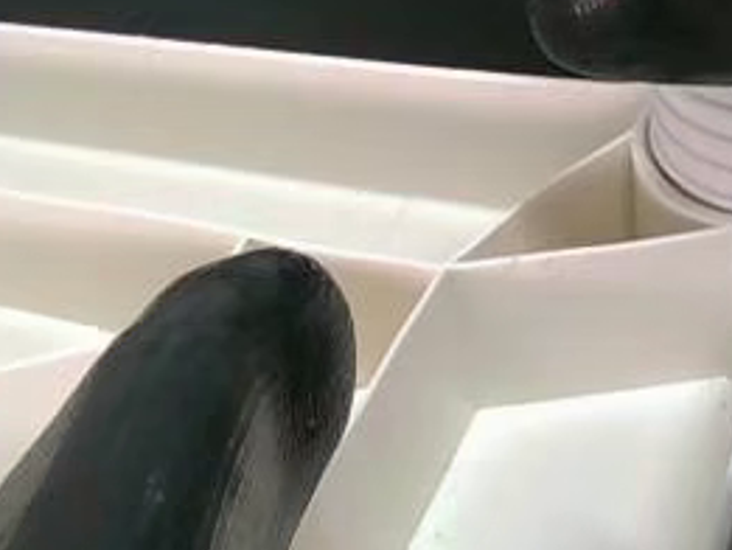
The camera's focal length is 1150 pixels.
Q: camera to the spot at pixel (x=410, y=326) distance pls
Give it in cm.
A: 16 cm.
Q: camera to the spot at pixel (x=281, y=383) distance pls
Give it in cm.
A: 8 cm.
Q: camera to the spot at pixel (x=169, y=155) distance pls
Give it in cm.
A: 23 cm.
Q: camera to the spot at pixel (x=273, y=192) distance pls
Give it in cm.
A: 22 cm.
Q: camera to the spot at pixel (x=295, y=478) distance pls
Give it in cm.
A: 9 cm.
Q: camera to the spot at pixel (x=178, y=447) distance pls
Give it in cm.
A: 7 cm.
